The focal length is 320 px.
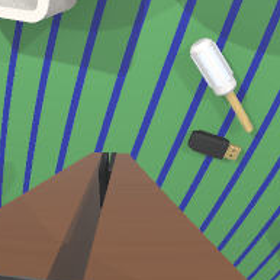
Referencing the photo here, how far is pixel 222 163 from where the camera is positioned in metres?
0.27

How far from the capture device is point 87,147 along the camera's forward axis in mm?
279

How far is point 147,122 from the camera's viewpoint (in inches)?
10.23

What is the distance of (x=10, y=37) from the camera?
0.24 meters

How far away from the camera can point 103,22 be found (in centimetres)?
22.3

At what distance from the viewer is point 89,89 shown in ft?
0.82
